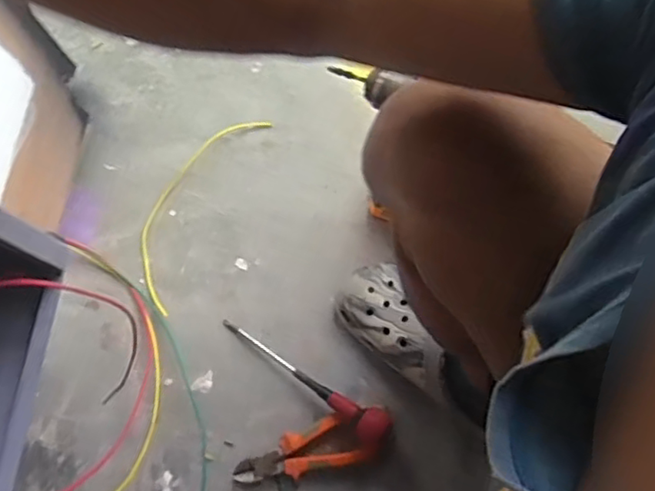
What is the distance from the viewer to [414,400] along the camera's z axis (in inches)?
28.11

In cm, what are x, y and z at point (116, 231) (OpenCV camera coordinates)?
(-26.4, -1.7, 75.8)

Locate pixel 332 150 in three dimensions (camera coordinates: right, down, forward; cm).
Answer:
(0.6, -12.4, 80.2)

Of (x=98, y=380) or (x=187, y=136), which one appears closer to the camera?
(x=98, y=380)

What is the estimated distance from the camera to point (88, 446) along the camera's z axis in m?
0.679

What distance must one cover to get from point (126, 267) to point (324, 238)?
0.247 meters

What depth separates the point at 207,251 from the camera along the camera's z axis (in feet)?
2.489

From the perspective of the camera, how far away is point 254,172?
0.793 m

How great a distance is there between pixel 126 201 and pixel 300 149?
23.4 centimetres

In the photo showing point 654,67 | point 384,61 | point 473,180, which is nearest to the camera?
point 654,67

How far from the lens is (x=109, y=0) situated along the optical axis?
297 mm

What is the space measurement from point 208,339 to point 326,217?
0.213m

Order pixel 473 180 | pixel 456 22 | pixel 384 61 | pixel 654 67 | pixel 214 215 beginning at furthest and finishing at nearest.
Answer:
1. pixel 214 215
2. pixel 473 180
3. pixel 384 61
4. pixel 456 22
5. pixel 654 67

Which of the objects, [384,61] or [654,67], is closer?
[654,67]

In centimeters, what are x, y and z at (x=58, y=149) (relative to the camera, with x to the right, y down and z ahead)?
(-32.5, -11.6, 73.1)

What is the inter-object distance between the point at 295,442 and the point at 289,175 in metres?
0.331

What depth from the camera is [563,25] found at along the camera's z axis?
9.40 inches

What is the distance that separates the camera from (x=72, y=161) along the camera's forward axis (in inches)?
29.49

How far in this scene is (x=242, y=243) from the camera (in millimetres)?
768

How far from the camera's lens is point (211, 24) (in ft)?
1.008

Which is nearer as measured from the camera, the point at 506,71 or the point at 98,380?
the point at 506,71

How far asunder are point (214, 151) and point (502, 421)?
2.000 feet

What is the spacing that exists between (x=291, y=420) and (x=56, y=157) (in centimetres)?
42.1
